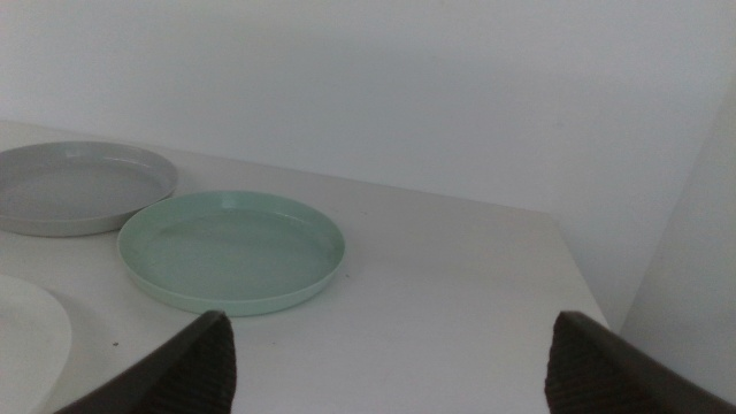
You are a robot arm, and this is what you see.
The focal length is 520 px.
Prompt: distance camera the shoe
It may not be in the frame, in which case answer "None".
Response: None

